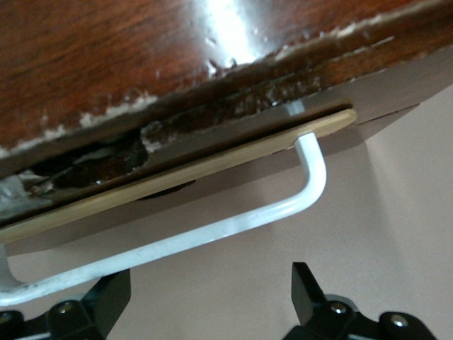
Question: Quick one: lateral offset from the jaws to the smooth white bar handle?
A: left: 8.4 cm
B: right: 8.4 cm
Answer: A

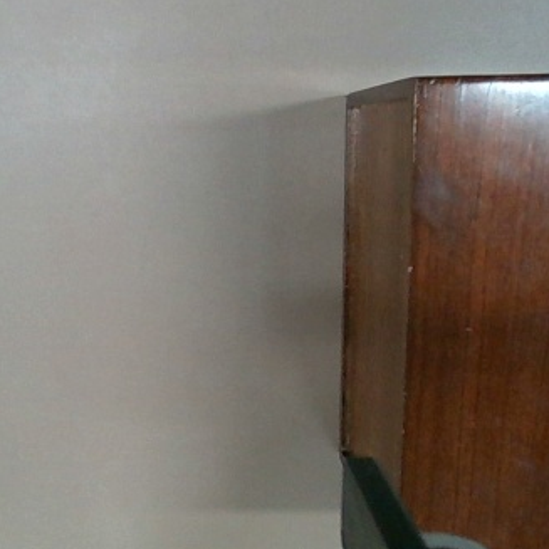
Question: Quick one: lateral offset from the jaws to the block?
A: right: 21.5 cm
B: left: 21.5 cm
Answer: A

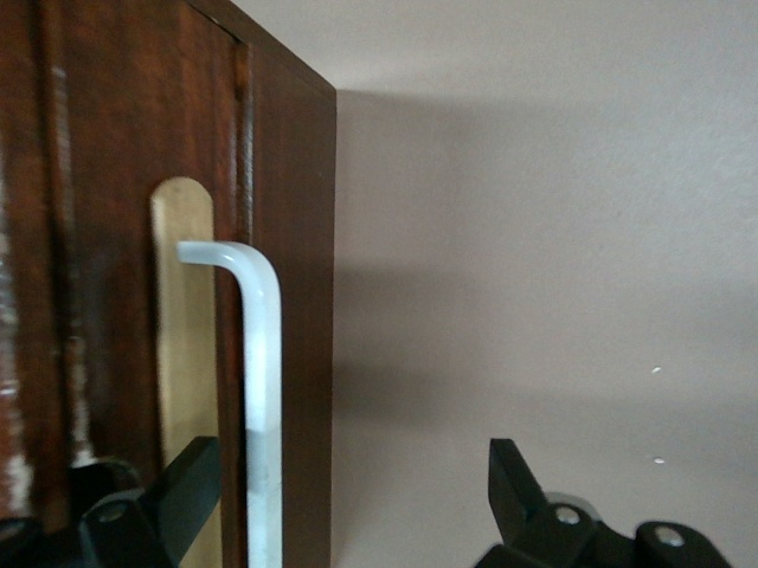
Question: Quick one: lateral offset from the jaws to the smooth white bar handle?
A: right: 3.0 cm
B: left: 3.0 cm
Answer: B

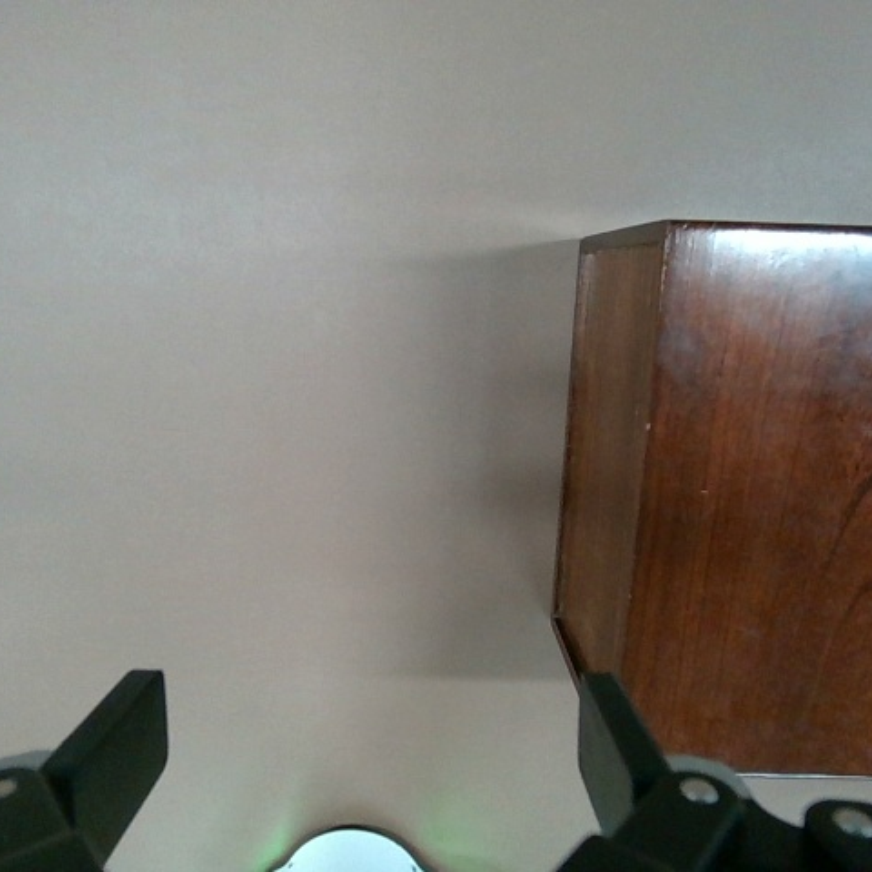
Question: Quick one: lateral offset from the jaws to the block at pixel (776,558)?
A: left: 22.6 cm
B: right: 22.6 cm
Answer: B

